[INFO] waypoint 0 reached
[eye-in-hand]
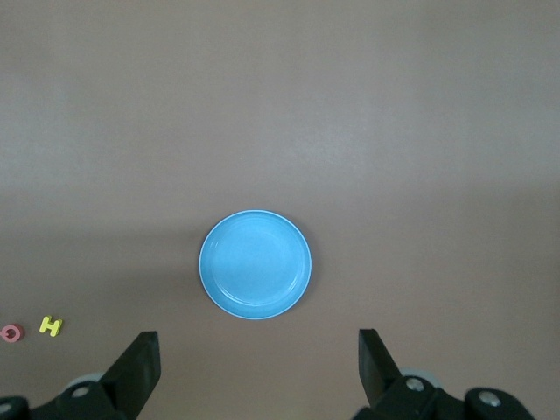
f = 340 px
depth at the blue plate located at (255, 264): 61.5 centimeters
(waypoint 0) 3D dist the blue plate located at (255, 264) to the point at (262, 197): 12.3 centimeters
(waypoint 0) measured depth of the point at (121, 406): 11.4 centimeters
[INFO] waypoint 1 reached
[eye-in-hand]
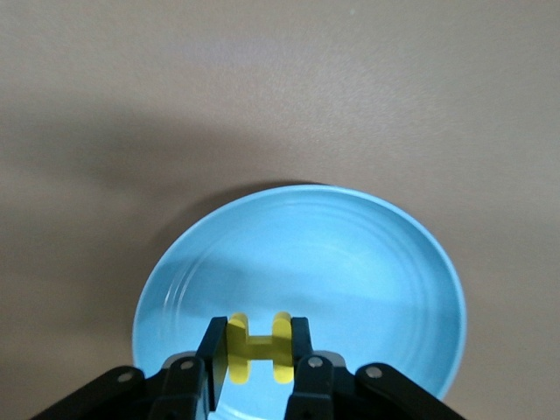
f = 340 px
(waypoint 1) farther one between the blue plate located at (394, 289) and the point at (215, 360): The blue plate located at (394, 289)
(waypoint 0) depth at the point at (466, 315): 63.9 centimeters
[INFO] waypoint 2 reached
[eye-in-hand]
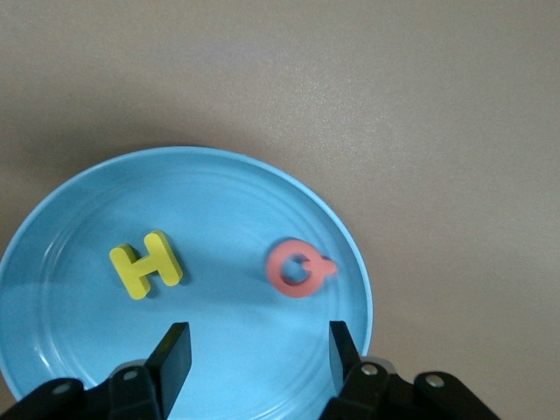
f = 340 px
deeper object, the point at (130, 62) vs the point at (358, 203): The point at (358, 203)
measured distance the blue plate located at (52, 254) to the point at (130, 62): 10.7 centimeters
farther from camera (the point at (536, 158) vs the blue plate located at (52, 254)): The point at (536, 158)
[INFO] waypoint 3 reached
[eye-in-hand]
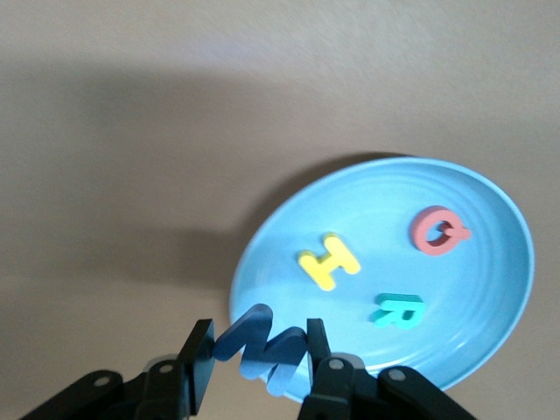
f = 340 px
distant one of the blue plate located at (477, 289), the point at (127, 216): The blue plate located at (477, 289)
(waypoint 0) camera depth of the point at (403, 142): 60.5 centimeters
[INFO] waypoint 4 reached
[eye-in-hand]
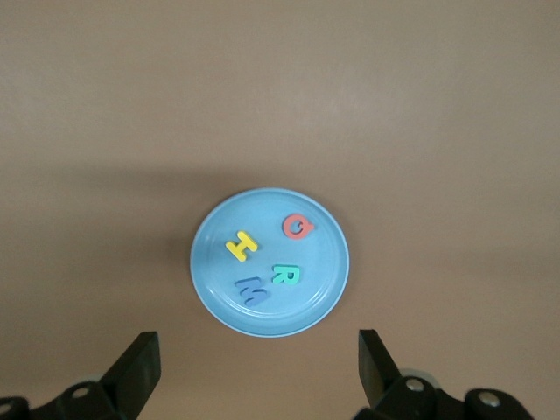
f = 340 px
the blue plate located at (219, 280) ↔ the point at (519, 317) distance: 41.9 centimeters
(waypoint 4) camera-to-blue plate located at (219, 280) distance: 44.4 centimeters
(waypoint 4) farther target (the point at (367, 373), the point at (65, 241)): The point at (65, 241)
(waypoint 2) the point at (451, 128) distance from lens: 19.6 centimeters
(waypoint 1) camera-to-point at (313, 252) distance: 20.6 centimeters
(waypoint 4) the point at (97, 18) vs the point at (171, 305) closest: The point at (97, 18)
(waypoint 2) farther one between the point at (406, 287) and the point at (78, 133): The point at (406, 287)
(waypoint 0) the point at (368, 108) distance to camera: 59.9 centimeters
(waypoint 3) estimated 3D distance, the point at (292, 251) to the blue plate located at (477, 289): 13.8 centimeters
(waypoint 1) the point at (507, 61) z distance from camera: 19.2 centimeters
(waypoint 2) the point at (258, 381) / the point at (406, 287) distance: 11.0 centimeters
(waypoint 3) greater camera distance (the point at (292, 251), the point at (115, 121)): The point at (292, 251)
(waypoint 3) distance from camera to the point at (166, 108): 18.6 centimeters
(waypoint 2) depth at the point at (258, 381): 21.1 centimeters
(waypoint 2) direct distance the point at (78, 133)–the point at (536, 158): 26.4 centimeters
